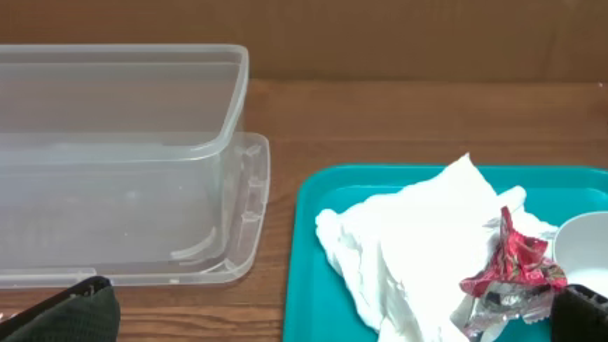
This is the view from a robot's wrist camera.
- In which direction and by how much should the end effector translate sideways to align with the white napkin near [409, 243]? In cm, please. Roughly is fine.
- Roughly 5 cm right for the white napkin near [409, 243].
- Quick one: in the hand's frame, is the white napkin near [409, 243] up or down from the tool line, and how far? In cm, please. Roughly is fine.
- The up/down move of the end effector in its own frame that lines it up with the white napkin near [409, 243] is 13 cm down.
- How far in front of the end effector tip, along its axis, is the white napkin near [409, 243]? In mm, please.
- 180 mm forward.
